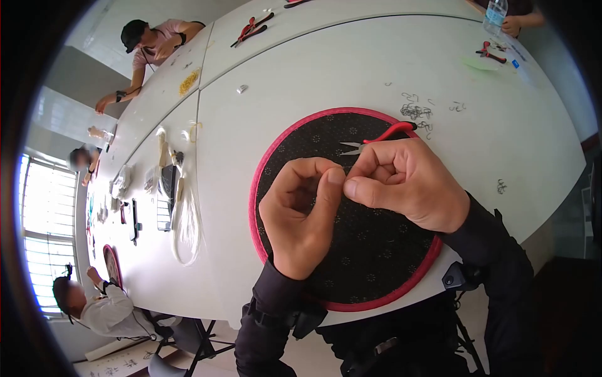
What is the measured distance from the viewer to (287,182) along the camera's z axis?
0.163m

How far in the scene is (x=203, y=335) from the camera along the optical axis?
0.713m

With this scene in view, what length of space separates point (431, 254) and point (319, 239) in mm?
169

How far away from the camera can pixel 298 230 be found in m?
0.171

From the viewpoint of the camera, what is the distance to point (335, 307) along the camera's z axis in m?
0.238

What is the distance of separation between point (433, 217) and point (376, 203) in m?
0.051

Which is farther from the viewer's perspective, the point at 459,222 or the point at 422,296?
the point at 422,296

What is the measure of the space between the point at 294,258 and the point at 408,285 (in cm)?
16.7

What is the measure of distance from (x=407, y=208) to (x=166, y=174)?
51.9 cm

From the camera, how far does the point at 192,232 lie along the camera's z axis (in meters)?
0.340

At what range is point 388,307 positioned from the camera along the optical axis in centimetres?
22.6

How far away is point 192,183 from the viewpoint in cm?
35.8

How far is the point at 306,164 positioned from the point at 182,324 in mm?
1174

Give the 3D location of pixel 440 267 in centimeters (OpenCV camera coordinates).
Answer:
(17.9, 9.7, 21.6)

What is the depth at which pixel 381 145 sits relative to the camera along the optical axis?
0.515 ft

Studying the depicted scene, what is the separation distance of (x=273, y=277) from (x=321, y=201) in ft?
0.344

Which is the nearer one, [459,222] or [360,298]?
[459,222]

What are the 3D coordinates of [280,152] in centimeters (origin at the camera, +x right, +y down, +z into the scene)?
(-5.3, -7.3, 29.5)

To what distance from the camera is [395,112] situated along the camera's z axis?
27.1 centimetres

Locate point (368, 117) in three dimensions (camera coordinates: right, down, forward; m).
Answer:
(0.084, -0.123, 0.268)

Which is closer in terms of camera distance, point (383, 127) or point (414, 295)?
point (414, 295)
